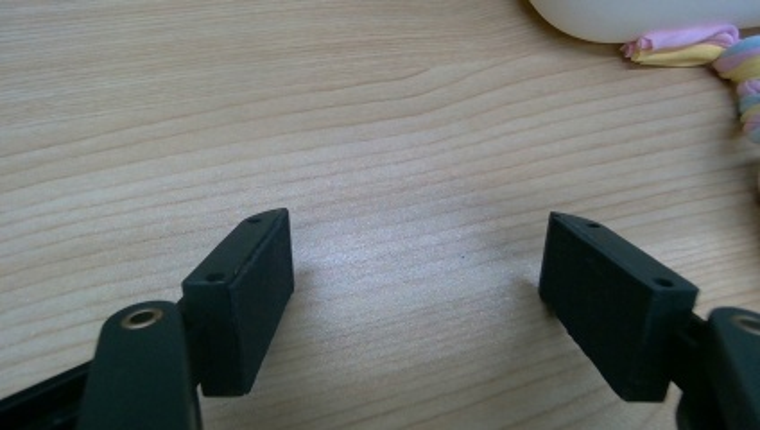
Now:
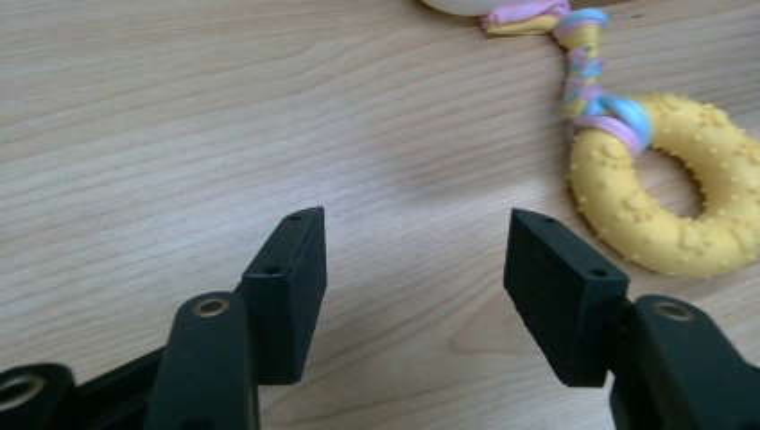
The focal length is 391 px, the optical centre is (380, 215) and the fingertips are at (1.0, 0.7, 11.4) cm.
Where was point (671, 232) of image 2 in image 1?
out of view
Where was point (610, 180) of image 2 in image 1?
out of view
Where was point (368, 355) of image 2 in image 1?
out of view
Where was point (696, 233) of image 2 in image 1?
out of view
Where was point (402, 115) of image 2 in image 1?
[537, 146]
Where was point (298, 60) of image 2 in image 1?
[415, 81]
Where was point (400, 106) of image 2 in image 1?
[534, 136]
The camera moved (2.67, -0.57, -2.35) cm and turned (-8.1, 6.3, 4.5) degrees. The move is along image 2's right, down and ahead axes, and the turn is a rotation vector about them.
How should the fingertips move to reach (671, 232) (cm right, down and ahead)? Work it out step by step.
Same point in image 1: out of view, so can't triangulate
Estimated depth ≈ 11.9 cm
Right of the camera = (x - centre x) * depth / focal length = (671 - 380) * 11.9 / 391 = 8.9 cm
Down from the camera = (y - centre y) * depth / focal length = (232 - 215) * 11.9 / 391 = 0.5 cm
Offset = (right, down, depth) - fingertips = (8.9, 0.5, 11.9) - (1.0, 0.7, 11.4) = (7.9, -0.2, 0.5) cm
Between the fingers? no
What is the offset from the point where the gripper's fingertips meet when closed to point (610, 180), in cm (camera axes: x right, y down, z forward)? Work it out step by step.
Same point in image 1: out of view, so can't triangulate
Estimated depth ≈ 12.5 cm
Right of the camera = (x - centre x) * depth / focal length = (610 - 380) * 12.5 / 391 = 7.4 cm
Down from the camera = (y - centre y) * depth / focal length = (180 - 215) * 12.5 / 391 = -1.1 cm
Offset = (right, down, depth) - fingertips = (7.4, -1.1, 12.5) - (1.0, 0.7, 11.4) = (6.4, -1.8, 1.1) cm
Between the fingers? no
